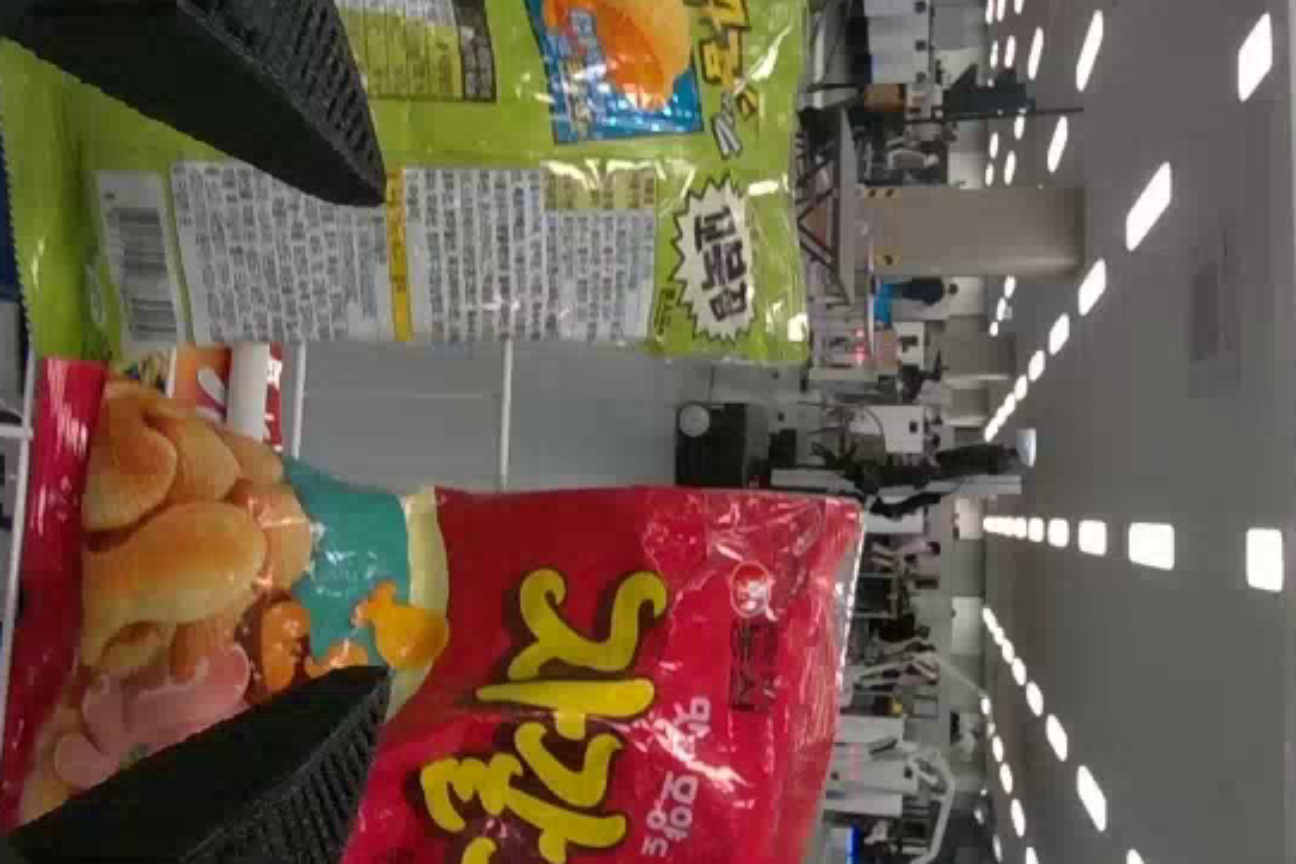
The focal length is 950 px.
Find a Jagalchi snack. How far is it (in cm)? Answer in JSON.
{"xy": [588, 819], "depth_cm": 24.0}
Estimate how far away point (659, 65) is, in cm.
28.0
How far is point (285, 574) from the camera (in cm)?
24.9
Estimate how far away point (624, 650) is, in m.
0.248
